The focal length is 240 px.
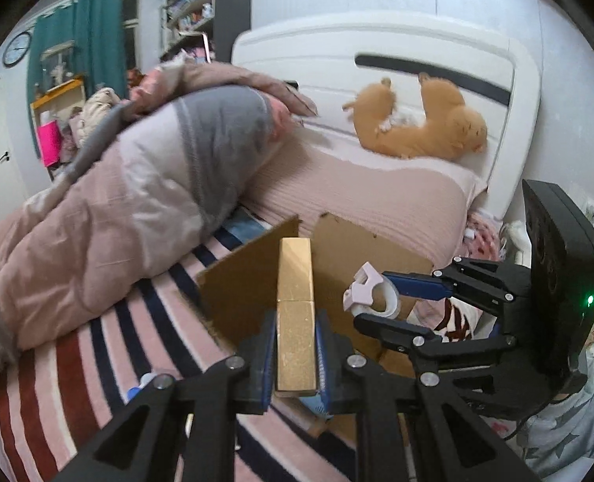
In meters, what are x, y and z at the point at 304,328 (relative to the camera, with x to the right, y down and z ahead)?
(0.003, 0.039, 0.102)

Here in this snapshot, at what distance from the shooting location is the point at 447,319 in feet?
1.087

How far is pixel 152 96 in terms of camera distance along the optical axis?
1.323 ft

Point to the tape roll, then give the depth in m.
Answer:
(371, 296), 0.158 m

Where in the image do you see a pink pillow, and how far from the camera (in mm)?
(375, 196), 471 mm

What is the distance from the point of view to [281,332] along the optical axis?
10.1 centimetres

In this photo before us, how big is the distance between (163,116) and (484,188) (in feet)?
2.602

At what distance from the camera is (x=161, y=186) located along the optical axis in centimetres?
37.2

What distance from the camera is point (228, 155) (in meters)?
0.436

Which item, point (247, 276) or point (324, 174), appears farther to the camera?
point (324, 174)

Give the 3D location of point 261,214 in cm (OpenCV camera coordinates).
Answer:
(-8.4, -6.2, 55.8)

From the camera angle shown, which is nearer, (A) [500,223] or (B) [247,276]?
(B) [247,276]

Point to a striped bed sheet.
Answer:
[99, 365]

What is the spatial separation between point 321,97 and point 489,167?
656 mm

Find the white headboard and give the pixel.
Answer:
[375, 39]

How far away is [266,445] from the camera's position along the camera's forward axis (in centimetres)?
20.7

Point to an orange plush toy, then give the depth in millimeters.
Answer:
(433, 134), 523 millimeters

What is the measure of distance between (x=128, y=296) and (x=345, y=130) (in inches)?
33.20

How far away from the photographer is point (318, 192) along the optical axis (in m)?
0.509

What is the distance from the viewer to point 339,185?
20.86 inches

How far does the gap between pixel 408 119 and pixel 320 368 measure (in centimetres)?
71.8

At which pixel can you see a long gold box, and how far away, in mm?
(295, 302), 111 mm

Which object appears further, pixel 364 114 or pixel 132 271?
pixel 364 114
